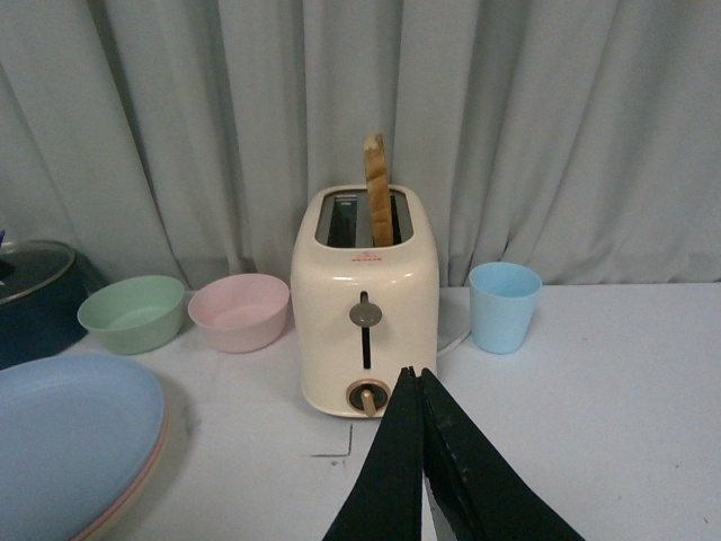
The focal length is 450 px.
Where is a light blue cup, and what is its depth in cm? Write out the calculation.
Location: (499, 327)
Edge pixels: (505, 263), (505, 353)
Apparent span = 353 - 263 = 90 px
Actual span ~ 10.1 cm
Depth = focal length * actual span / apparent span = 450 * 10.1 / 90 = 50.5 cm
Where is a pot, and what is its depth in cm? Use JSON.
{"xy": [43, 293], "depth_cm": 48.6}
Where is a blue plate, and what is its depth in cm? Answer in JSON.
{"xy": [83, 414], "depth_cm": 43.2}
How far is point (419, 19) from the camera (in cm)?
41.8
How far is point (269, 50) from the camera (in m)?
0.438
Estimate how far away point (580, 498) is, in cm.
35.1
